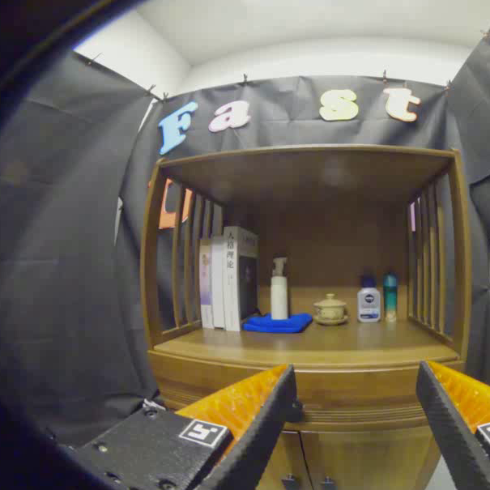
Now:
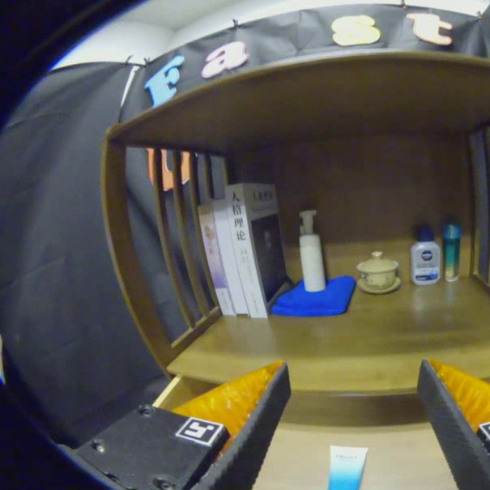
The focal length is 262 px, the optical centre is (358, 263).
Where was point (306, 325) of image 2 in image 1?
[271, 341]
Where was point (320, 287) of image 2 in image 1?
[283, 317]
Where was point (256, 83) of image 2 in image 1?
[255, 157]
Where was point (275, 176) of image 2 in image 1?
[259, 228]
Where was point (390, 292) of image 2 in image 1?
[339, 324]
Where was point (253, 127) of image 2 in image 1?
[251, 187]
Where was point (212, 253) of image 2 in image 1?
[204, 276]
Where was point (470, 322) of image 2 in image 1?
[397, 340]
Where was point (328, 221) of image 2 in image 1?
[294, 268]
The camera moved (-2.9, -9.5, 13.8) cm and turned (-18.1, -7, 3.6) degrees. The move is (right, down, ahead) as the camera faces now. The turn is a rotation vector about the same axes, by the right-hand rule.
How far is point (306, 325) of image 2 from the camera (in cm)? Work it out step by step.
In image 1: (271, 341)
Lens distortion: too large to triangulate
Depth: about 40.0 cm
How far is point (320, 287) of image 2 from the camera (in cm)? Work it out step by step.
In image 1: (283, 317)
Lens distortion: too large to triangulate
Depth: about 52.3 cm
